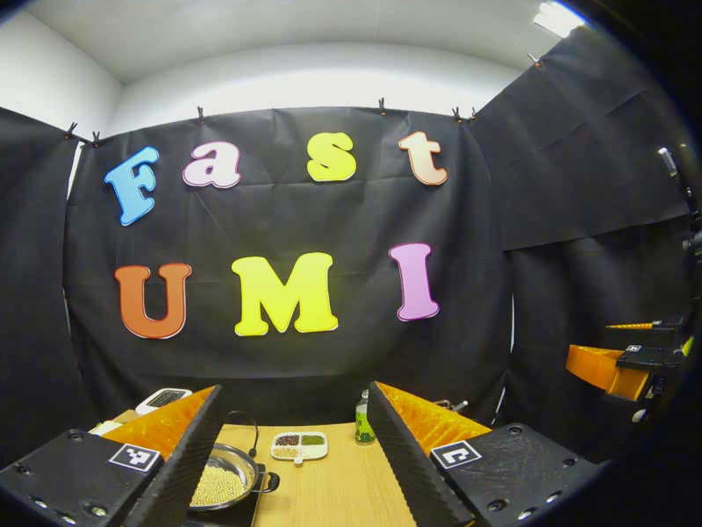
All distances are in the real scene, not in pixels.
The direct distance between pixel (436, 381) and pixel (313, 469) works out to 0.59 m.
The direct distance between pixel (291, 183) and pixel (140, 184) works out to 0.60 m.
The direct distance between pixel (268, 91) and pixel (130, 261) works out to 1.15 m.
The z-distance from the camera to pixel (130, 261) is 0.78 m.
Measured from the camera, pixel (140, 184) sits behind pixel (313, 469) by 0.31 m.
